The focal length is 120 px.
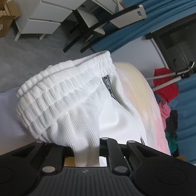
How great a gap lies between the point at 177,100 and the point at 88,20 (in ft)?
5.295

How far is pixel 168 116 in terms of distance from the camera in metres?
1.533

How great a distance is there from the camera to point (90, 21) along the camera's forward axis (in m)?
1.229

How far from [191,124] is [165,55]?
116.6 centimetres

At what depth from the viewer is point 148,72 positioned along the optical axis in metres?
1.758

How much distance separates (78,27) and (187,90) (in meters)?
1.832

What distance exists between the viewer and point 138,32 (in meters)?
1.537

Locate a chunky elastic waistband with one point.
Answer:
[64, 91]

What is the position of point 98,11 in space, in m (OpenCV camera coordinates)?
(0.048, -1.323, 1.584)

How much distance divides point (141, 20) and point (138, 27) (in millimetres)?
365

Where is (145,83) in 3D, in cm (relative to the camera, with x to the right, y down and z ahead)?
(27.9, -8.7, 69.7)

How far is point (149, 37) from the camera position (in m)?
1.580

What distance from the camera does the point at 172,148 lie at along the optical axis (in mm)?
1336

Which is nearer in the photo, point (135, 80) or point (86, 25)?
point (135, 80)

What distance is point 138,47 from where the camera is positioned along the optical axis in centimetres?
171.2

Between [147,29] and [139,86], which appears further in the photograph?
[147,29]

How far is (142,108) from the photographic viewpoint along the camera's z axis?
535 mm

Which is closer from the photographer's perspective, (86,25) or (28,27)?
(28,27)
